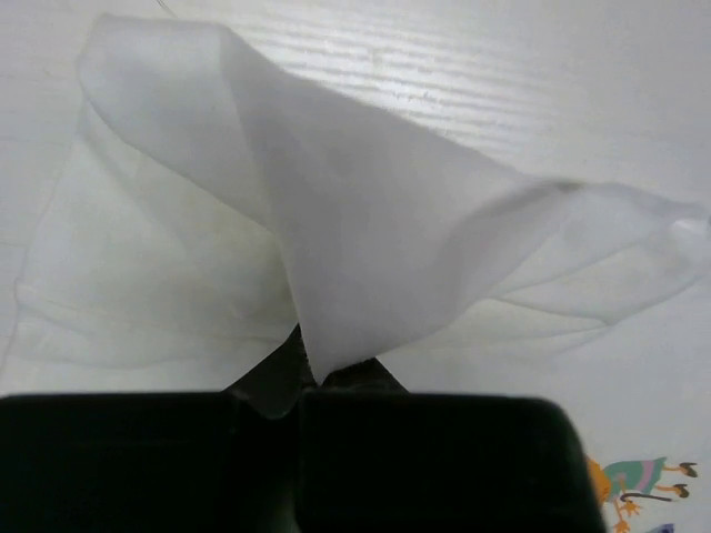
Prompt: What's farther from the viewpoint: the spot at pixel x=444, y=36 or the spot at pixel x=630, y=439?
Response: the spot at pixel x=630, y=439

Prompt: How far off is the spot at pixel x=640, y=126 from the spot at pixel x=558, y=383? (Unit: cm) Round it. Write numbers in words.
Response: ten centimetres

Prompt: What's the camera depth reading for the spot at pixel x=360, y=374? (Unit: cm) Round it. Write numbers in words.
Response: nine centimetres

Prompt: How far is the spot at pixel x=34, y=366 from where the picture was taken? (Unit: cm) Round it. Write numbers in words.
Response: sixteen centimetres

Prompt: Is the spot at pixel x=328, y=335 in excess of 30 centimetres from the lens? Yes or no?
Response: no

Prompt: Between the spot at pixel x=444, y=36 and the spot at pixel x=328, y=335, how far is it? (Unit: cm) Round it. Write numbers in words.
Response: eleven centimetres

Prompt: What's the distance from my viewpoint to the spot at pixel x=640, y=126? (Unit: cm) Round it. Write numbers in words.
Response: fifteen centimetres

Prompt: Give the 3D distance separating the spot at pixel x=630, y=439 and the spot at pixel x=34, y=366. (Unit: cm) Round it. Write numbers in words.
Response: twenty-four centimetres

